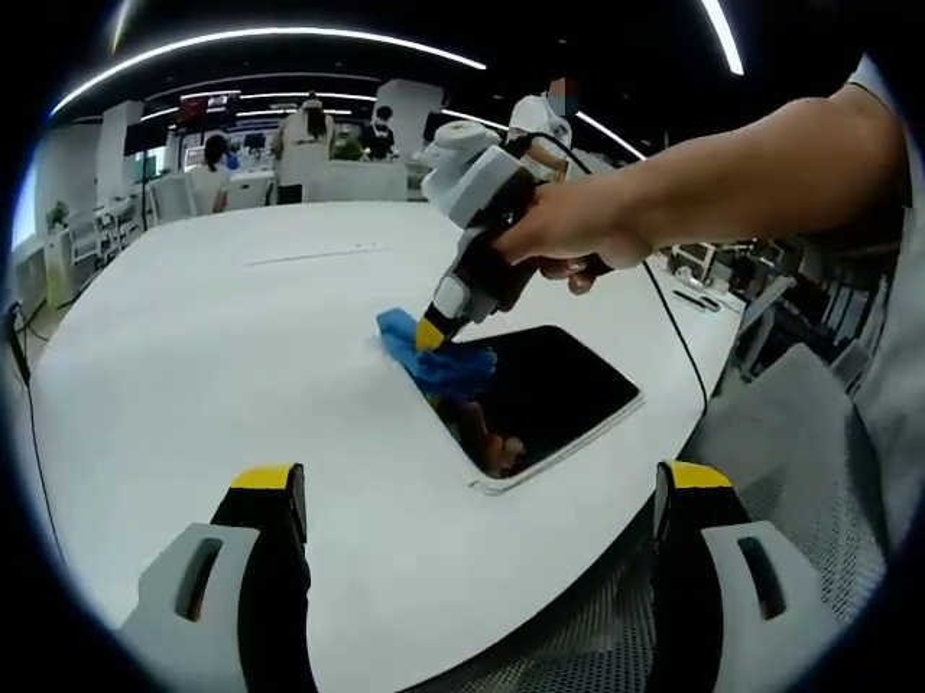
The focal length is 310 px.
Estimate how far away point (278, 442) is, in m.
0.194
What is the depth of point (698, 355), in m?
0.490
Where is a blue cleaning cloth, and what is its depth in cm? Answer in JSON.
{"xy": [457, 371], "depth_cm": 28.0}
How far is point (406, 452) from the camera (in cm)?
22.1
